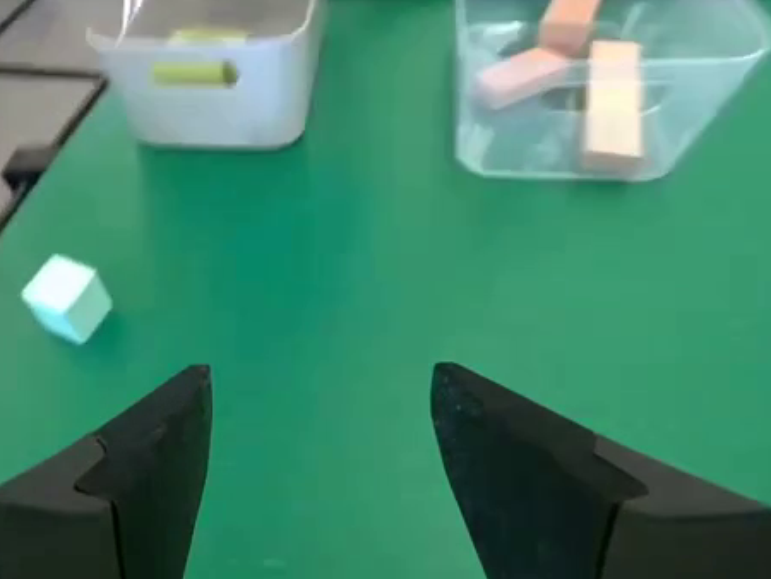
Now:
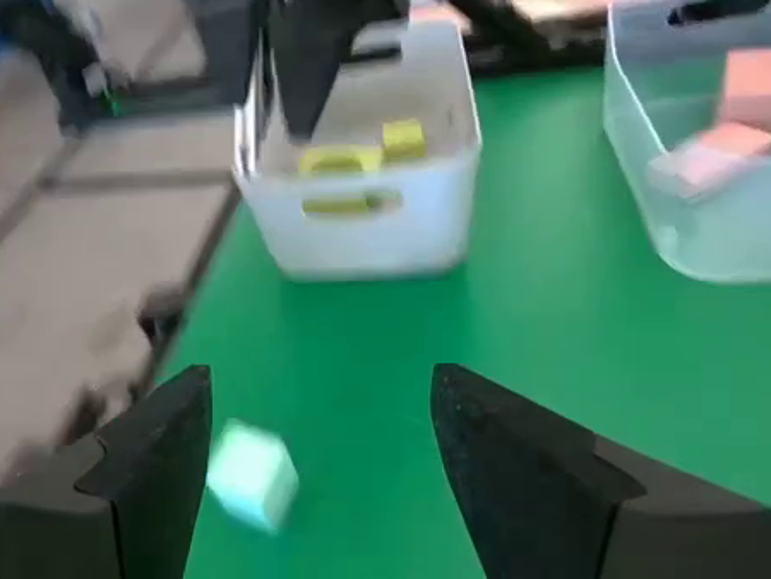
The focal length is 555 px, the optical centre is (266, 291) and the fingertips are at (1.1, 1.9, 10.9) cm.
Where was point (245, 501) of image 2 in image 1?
[55, 316]
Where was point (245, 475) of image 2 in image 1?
[55, 296]
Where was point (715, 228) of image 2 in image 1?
[506, 133]
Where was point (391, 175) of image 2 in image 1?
[230, 48]
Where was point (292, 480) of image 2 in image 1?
[104, 303]
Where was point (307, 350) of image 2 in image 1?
[148, 206]
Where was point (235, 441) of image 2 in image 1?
[52, 267]
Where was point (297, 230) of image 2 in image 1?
[148, 93]
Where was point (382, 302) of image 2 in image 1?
[224, 170]
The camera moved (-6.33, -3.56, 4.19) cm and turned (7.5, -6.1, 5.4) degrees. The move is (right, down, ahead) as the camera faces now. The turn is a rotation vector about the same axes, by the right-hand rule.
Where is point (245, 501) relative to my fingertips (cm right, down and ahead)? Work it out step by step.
In image 1: (55, 316)
Lens distortion: small
Corrected for the turn = (55, 316) rotated by (-7.5, 6.1, -5.4) degrees = (124, 404)
Disparity in x = 124 - 245 = -121 px
Pixels from centre = 124 - 266 = -142 px
Depth = (focal length * move right - pixels from centre * move ahead) / disparity = (555 * (-6.33) - (-142) * 4.19) / (-121) = (-3513.15 - (-594.98)) / (-121) = -2918.17 / (-121) = 24.1 cm
Right of the camera = (x - centre x) * depth / focal length = (245 - 266) * 24.1 / 555 = -0.9 cm
Down from the camera = (y - centre y) * depth / focal length = (501 - 291) * 24.1 / 555 = 9.1 cm
From the fingertips = (right, down, depth) - fingertips = (-0.9, 9.1, 24.1) - (1.1, 1.9, 10.9) = (-2.0, 7.2, 13.2) cm
Would the fingertips close on that exact spot? no
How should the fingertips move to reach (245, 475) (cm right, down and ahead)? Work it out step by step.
In image 1: (55, 296)
Lens distortion: small
Corrected for the turn = (55, 296) rotated by (-7.5, 6.1, -5.4) degrees = (123, 384)
Disparity in x = 123 - 245 = -122 px
Pixels from centre = 123 - 266 = -143 px
Depth = (focal length * move right - pixels from centre * move ahead) / disparity = (555 * (-6.33) - (-143) * 4.19) / (-122) = (-3513.15 - (-599.17)) / (-122) = -2913.98 / (-122) = 23.9 cm
Right of the camera = (x - centre x) * depth / focal length = (245 - 266) * 23.9 / 555 = -0.9 cm
Down from the camera = (y - centre y) * depth / focal length = (475 - 291) * 23.9 / 555 = 7.9 cm
From the fingertips = (right, down, depth) - fingertips = (-0.9, 7.9, 23.9) - (1.1, 1.9, 10.9) = (-2.0, 6.0, 13.0) cm
Would the fingertips close on that exact spot? no
